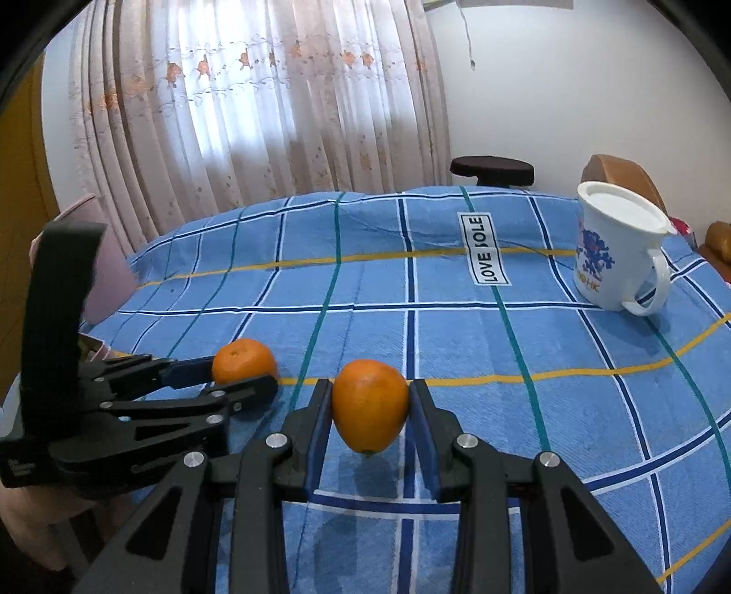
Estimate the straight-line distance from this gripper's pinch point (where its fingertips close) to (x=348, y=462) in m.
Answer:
0.045

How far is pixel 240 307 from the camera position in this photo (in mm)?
272

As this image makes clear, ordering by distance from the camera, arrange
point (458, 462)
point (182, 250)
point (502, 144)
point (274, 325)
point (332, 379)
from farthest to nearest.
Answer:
point (502, 144)
point (182, 250)
point (274, 325)
point (332, 379)
point (458, 462)

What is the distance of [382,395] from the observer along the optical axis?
0.104 meters

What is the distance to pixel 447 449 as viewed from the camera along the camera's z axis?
0.075m

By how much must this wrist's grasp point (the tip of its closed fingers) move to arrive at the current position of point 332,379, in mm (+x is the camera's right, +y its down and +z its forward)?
(-25, 7, 55)

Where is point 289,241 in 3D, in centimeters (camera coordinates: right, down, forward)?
(-9.5, -8.9, 32.4)

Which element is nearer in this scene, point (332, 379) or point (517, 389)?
point (517, 389)

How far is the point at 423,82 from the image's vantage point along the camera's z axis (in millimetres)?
1550

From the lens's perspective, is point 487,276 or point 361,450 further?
point 487,276

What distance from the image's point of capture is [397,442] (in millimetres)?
141

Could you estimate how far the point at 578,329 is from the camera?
18.0 centimetres

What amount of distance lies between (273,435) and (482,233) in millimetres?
268

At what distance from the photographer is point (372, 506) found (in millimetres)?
115

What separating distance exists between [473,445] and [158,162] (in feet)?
3.910

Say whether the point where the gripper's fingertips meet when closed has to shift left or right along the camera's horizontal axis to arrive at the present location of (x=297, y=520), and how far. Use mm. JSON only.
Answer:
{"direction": "left", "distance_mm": 38}

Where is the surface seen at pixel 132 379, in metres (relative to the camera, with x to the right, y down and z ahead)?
(-0.146, 0.040, 0.124)

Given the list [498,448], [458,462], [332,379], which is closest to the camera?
[458,462]

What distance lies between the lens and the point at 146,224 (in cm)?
76.0

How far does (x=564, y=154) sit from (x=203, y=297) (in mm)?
2397

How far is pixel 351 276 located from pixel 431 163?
6.727 feet

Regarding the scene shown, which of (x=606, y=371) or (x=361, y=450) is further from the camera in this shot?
(x=606, y=371)

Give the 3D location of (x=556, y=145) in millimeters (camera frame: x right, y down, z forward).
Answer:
(1436, -1296, 1486)

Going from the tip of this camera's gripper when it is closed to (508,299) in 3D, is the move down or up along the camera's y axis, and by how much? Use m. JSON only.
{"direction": "up", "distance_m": 0.049}

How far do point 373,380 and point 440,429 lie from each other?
3.3 centimetres

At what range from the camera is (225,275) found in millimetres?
332

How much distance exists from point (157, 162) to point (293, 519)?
1.159 m
